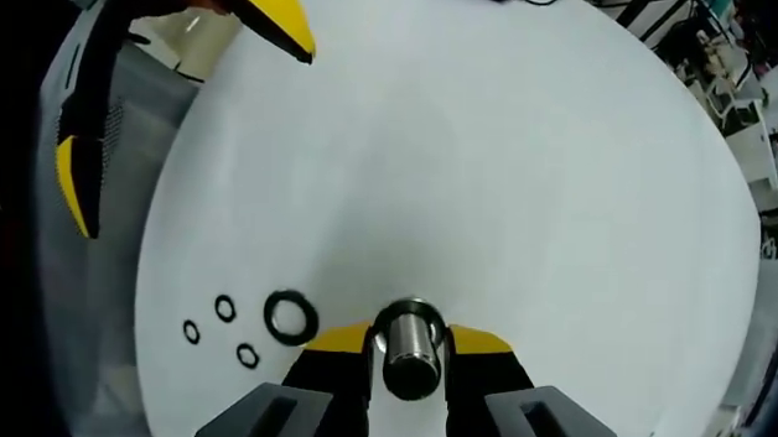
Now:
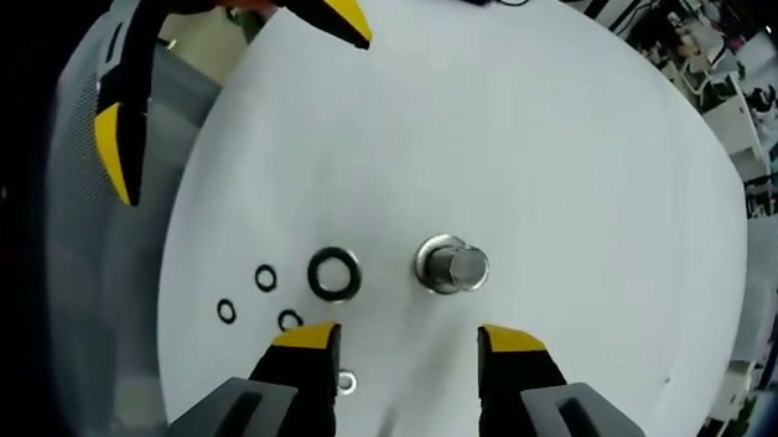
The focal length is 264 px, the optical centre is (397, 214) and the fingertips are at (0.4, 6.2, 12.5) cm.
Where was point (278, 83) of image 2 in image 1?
[251, 89]
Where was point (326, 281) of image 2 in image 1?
[281, 323]
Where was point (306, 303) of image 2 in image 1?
[263, 341]
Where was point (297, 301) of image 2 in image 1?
[255, 337]
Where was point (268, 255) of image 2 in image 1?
[228, 286]
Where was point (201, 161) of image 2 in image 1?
[173, 172]
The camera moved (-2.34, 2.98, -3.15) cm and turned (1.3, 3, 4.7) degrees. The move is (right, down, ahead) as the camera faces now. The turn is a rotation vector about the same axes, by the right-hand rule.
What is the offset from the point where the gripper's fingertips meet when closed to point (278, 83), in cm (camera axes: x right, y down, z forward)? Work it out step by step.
Match in image 1: (251, 89)
Lens distortion: too large to triangulate
Depth ≈ 18.7 cm
Right of the camera ≈ -10.1 cm
Down from the camera ≈ -11.1 cm
From the fingertips = (right, down, depth) − fingertips = (-10.1, -11.1, 18.7) − (0.4, 6.2, 12.5) = (-10.5, -17.3, 6.2) cm
Would closing now pinch that exact spot? no
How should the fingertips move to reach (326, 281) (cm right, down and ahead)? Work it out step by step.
Match in image 1: (281, 323)
Lens distortion: too large to triangulate
Depth ≈ 16.2 cm
Right of the camera ≈ -4.5 cm
Down from the camera ≈ 4.3 cm
From the fingertips = (right, down, depth) − fingertips = (-4.5, 4.3, 16.2) − (0.4, 6.2, 12.5) = (-4.9, -1.9, 3.7) cm
Would closing now pinch that exact spot? no
